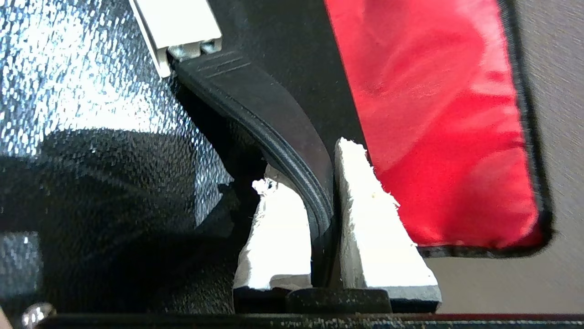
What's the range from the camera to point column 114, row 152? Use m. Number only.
0.116
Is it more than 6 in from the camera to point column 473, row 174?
Yes.
